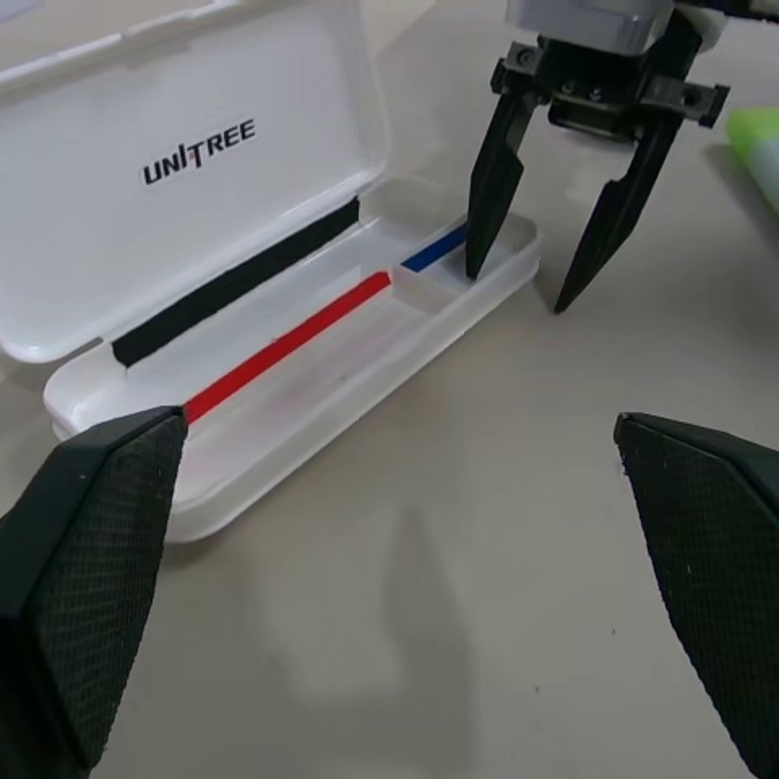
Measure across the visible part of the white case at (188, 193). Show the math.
Actual size ≈ 15.4 cm
Edge pixels: (74, 49), (363, 414)
Size in pixels = √((363 - 74)² + (414 - 49)²) = 466 px
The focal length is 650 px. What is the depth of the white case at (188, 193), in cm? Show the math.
Depth = focal length × actual size / size in pixels = 650 × 15.4 / 466 = 21.5 cm
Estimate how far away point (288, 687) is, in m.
0.167
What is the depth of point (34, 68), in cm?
20.3
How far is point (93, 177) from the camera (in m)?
0.225
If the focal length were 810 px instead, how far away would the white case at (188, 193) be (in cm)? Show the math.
Depth = focal length × actual size / size in pixels = 810 × 15.4 / 466 = 26.8 cm
